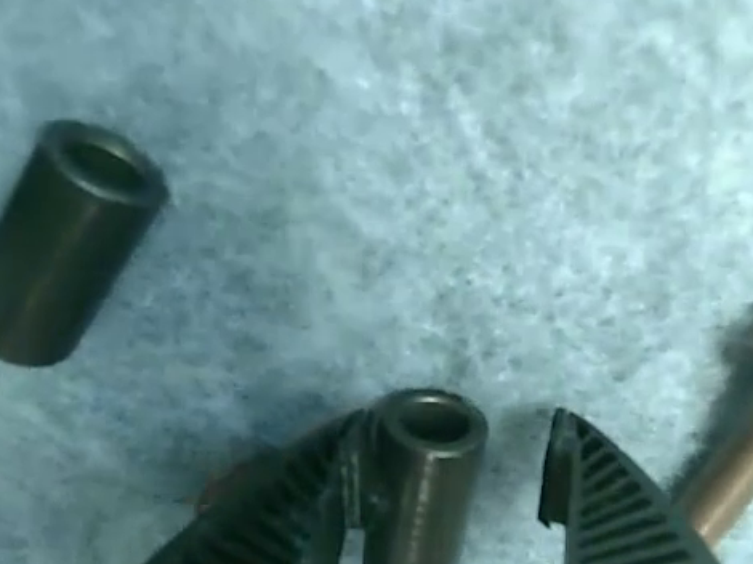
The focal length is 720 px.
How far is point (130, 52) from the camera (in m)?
0.101
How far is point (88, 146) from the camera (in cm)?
10.0
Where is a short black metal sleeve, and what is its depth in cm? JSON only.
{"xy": [87, 196], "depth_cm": 9.5}
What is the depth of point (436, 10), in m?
0.096
